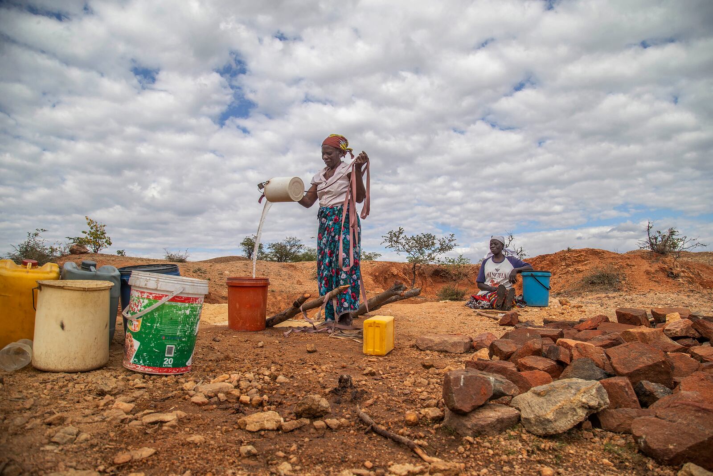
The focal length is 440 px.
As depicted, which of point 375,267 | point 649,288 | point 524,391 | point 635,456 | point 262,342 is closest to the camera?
point 635,456

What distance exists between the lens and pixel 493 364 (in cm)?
286

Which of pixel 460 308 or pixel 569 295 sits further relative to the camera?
pixel 569 295

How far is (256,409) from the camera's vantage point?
8.20 feet

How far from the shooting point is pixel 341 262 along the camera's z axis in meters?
4.68

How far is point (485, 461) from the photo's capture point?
206cm

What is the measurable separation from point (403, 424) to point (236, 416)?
3.01 ft

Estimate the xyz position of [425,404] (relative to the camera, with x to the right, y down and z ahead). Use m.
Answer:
(0.42, 1.01, 2.64)

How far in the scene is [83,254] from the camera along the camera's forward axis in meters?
11.8

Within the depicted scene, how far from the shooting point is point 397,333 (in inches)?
199

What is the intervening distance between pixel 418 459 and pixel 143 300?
199 centimetres

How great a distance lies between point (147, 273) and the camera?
292 centimetres

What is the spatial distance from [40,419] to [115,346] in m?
1.57

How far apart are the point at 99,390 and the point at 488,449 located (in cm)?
218

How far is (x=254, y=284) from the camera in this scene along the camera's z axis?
4.65 metres

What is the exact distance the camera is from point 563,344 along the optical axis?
3297 millimetres

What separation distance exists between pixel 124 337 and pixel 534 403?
3.49 m

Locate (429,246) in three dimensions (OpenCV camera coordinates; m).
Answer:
(2.18, 0.25, 12.98)

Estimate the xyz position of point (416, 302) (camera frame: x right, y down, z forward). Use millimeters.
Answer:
(1527, 1623, 11055)

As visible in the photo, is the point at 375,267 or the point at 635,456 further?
the point at 375,267

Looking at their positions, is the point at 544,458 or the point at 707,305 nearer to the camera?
the point at 544,458

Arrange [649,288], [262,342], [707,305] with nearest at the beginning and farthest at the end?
[262,342] < [707,305] < [649,288]

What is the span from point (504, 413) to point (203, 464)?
1.52m
